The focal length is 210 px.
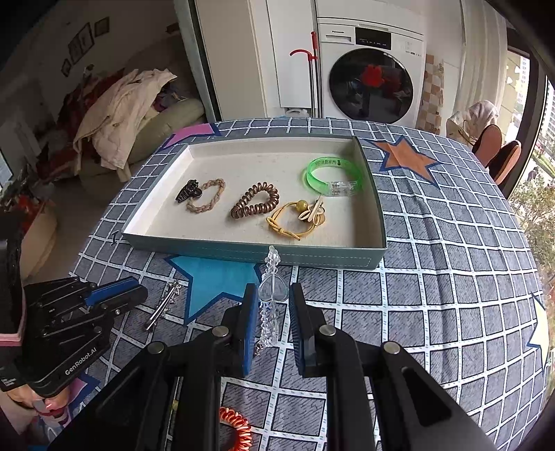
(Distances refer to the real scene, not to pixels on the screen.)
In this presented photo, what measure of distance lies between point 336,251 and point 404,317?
0.090 m

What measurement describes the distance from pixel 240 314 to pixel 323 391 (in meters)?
0.109

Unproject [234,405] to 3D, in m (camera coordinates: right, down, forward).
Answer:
(-0.030, 0.133, 0.129)

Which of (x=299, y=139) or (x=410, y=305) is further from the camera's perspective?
(x=299, y=139)

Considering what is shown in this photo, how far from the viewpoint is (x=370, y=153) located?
0.308 m

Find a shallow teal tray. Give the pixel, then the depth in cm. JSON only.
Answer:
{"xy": [312, 258], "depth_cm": 18.5}

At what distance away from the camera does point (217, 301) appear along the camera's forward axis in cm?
18.8

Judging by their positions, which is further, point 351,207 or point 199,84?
point 199,84

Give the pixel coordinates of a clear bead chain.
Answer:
(271, 298)

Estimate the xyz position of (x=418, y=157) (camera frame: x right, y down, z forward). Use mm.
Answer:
(262, -142, 296)

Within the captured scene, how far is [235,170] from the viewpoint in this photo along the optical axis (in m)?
0.309

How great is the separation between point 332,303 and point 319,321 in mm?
98

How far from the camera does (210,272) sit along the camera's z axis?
209 millimetres

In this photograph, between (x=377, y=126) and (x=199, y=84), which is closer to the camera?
(x=377, y=126)

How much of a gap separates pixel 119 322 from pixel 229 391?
146 mm

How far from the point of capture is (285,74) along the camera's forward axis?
3.244 feet

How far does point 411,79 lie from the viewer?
0.733 m

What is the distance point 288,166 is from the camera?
0.298 meters

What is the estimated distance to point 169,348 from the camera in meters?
0.066
